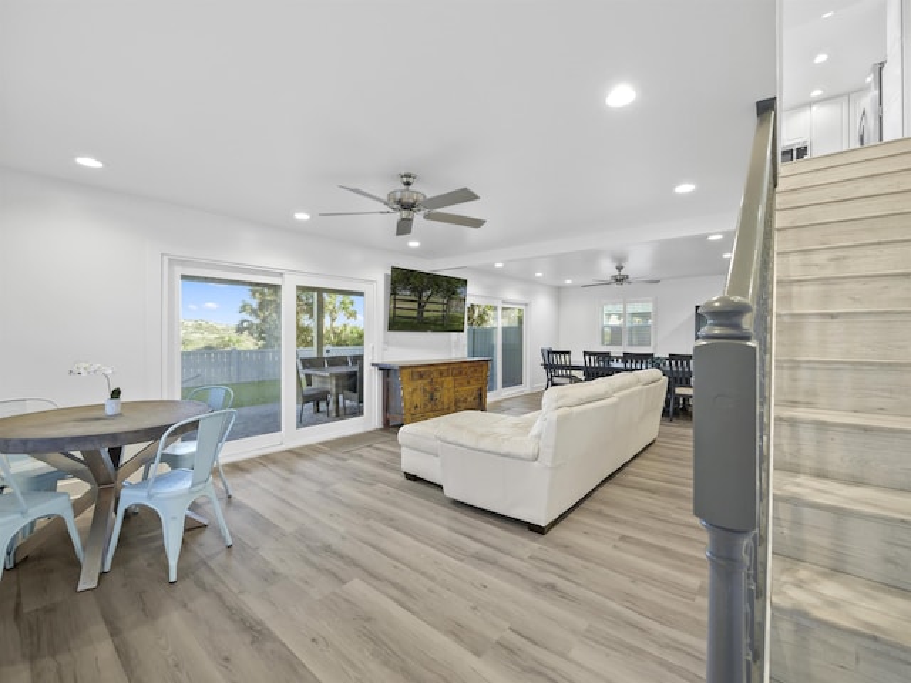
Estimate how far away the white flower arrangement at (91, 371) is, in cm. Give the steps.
Opposite edges: (71, 367), (120, 398)
Actual size ≈ 38.3 cm
Size in pixels = √((120 - 71)² + (398 - 367)²) = 58 px
Focal length ≈ 390 px
Distance = focal length · actual size / size in pixels = 390 · 38.3 / 58 = 257.5 cm
